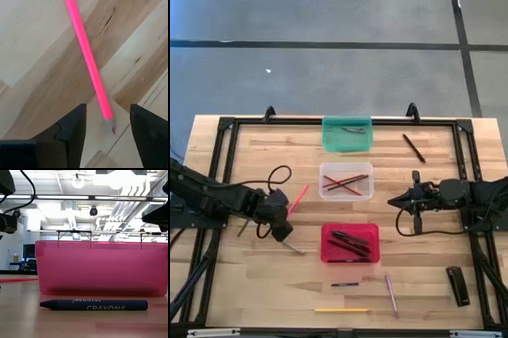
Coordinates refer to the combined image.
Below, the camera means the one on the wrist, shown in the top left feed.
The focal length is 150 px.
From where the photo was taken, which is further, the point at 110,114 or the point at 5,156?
the point at 110,114

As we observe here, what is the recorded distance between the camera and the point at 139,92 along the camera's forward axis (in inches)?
4.98

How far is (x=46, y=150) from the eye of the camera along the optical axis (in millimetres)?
37

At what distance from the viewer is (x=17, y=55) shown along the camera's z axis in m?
0.125

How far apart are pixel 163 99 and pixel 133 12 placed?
0.081 m

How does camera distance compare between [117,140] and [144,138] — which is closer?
[144,138]

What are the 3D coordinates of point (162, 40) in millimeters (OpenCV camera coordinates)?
(69, -38, 128)

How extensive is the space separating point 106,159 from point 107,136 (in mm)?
19

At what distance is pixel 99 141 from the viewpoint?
0.125 meters

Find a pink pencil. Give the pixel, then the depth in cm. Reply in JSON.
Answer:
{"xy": [86, 61], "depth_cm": 12.6}

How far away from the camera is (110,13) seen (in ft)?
0.415

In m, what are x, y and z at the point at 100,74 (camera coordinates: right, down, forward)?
(0.014, -0.008, 0.126)

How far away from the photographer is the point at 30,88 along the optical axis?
124 millimetres

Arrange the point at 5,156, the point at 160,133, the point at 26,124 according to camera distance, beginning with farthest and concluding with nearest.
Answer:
1. the point at 26,124
2. the point at 160,133
3. the point at 5,156

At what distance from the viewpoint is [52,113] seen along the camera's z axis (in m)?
0.125

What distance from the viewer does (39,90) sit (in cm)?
12.5

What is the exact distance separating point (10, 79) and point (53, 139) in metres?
0.083

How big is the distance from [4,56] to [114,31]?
0.300ft
